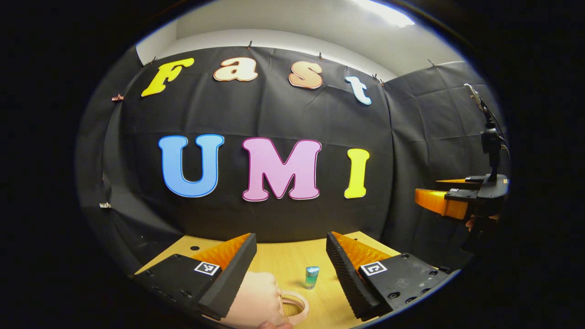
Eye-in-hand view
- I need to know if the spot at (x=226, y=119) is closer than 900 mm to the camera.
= yes
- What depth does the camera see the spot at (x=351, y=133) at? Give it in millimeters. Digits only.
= 772
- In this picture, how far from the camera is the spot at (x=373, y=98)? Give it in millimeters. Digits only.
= 857
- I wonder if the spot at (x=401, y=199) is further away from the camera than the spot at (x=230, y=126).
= yes
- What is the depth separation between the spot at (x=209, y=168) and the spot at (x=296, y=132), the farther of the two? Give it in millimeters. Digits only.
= 110
